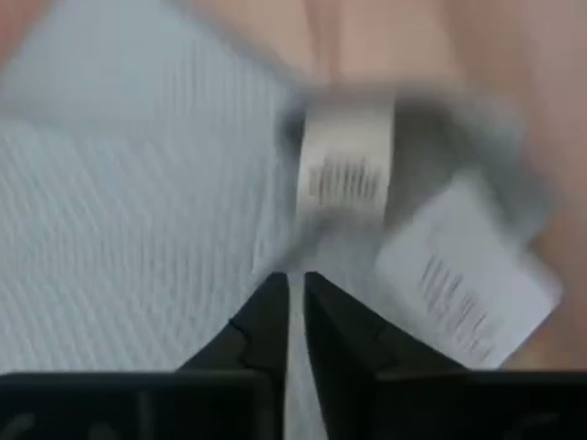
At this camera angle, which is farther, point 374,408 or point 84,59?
point 84,59

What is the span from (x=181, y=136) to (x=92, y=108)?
0.06 m

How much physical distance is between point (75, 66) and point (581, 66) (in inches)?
9.09

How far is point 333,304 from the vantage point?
3.32 inches

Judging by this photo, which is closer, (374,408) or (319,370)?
(374,408)

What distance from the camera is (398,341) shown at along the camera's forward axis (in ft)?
0.23

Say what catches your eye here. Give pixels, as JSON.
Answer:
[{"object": "white labels", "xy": [438, 253]}]

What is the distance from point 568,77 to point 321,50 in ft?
0.29

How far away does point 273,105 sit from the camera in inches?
6.66

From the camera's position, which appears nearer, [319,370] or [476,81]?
[319,370]

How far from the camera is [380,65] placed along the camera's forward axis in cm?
16.1

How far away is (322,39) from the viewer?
17.1cm

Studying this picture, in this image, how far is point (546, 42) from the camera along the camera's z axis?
0.481 ft

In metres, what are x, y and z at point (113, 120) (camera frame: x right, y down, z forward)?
(-0.091, -0.050, 0.191)

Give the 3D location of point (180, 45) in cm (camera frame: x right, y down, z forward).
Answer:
(-5.7, -8.7, 19.2)

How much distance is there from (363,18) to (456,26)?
0.04 meters

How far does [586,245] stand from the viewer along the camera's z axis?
0.420 feet

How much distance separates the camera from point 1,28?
0.24m
